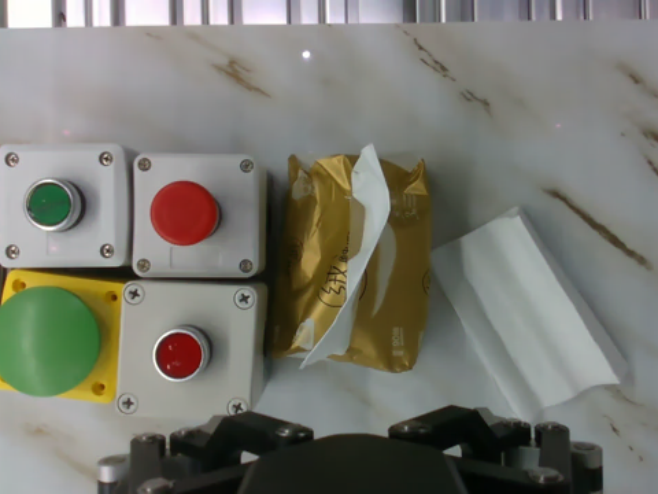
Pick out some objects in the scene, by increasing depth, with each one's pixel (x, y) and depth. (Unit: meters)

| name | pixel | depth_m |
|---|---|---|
| white folded tissue | [369, 184] | 0.338 |
| gold tissue pack | [322, 232] | 0.382 |
| white folded tissue | [542, 343] | 0.415 |

